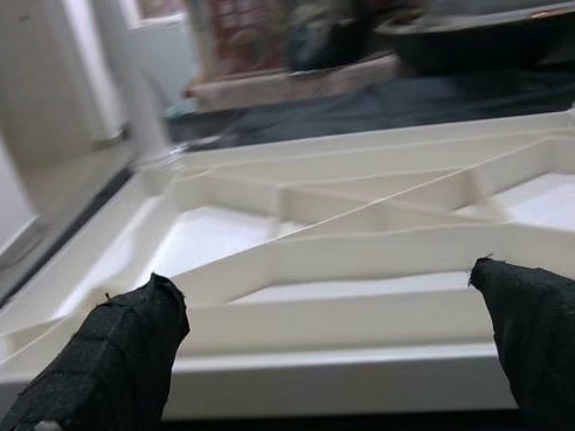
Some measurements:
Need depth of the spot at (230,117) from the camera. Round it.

30 in

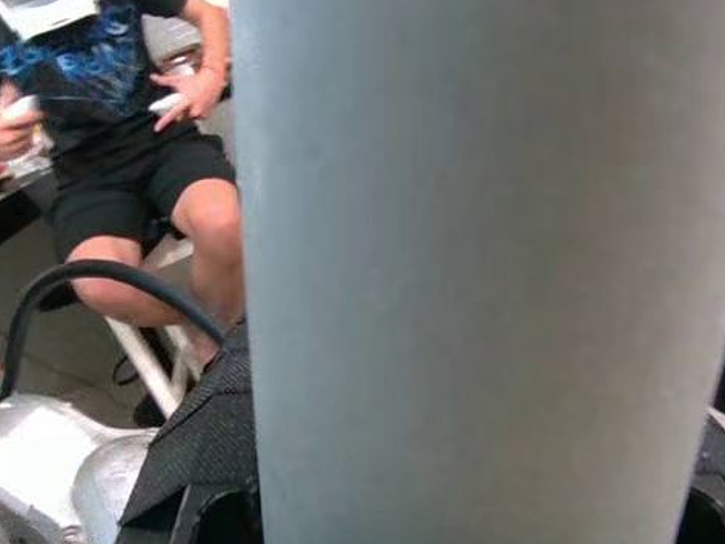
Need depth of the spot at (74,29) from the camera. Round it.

48 in

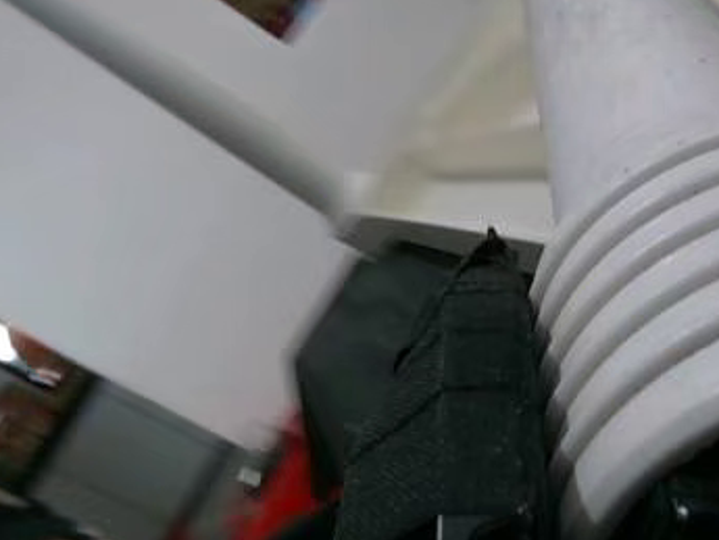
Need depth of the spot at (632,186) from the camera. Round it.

3 in

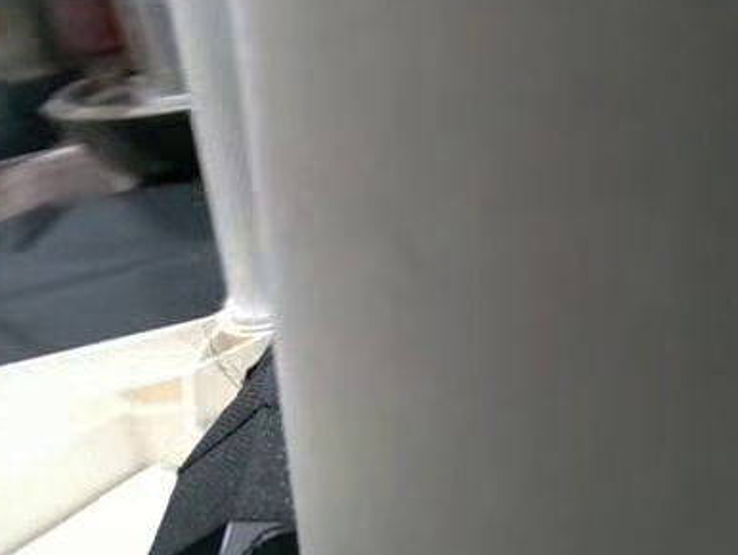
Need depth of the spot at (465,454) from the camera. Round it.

2 in

